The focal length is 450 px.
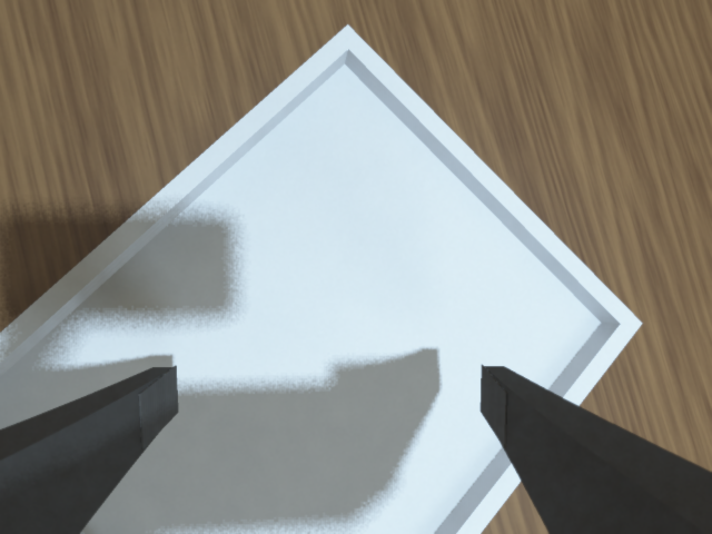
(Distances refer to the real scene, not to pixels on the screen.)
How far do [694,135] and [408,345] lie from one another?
187 mm

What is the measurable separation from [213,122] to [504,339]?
0.159 m

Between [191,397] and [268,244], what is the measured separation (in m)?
0.068

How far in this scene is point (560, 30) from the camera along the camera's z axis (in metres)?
0.224

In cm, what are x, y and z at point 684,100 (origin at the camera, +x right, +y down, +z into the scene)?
(17.1, -8.6, 23.2)

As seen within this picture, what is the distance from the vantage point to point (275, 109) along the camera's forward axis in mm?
181

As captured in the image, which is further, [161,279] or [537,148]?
[537,148]

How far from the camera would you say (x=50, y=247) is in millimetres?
176

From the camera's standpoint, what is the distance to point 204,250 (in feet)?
0.598

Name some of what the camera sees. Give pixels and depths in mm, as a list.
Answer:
- tray [320,320]: 187 mm

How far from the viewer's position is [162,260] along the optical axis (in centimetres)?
17.9

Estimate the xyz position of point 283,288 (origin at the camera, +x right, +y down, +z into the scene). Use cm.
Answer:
(-3.0, 0.9, 18.6)

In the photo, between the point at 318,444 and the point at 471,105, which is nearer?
the point at 318,444

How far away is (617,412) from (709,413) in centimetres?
4.9

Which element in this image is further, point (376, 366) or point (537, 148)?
point (537, 148)

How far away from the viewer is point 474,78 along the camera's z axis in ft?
0.700

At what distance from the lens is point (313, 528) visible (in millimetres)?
178

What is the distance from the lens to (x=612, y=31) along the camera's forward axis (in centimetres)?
22.9
